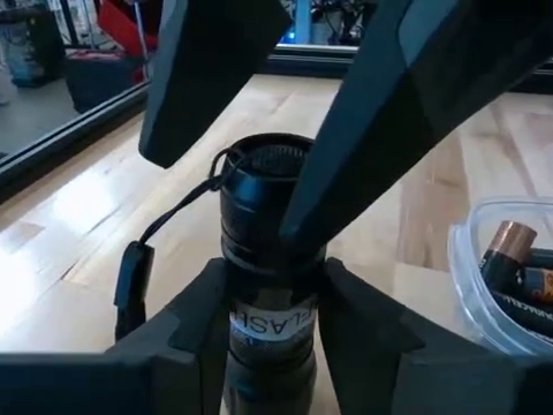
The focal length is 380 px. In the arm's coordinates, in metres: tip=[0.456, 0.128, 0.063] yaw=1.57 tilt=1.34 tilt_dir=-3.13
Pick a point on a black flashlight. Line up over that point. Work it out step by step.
Black flashlight: at (270, 231)
Spot straight below the gripper: (274, 275)
Gap right in the picture ≈ -0.002 m
Gap up in the picture ≈ -0.011 m, ignoring height (the point only appears above the landing spot because of the viewpoint)
Picture right, in the arm's axes = (cos(yaw), sin(yaw)) = (cos(1.57), sin(1.57)) = (0.001, 1.000)
Picture up, in the arm's axes = (-sin(yaw), cos(yaw)) = (-1.000, 0.001)
Move = gap right × picture right + gap up × picture up = -0.002 × (0.001, 1.000) + (-0.011) × (-1.000, 0.001) = (0.011, -0.002) m
Goal = tip + move = (0.456, 0.128) + (0.011, -0.002) = (0.467, 0.126) m
Length of the move = √(0.011² + (-0.002)²) = 0.011 m
Lined up before moving (within 0.02 m)? 0.011 < 0.02, so yes
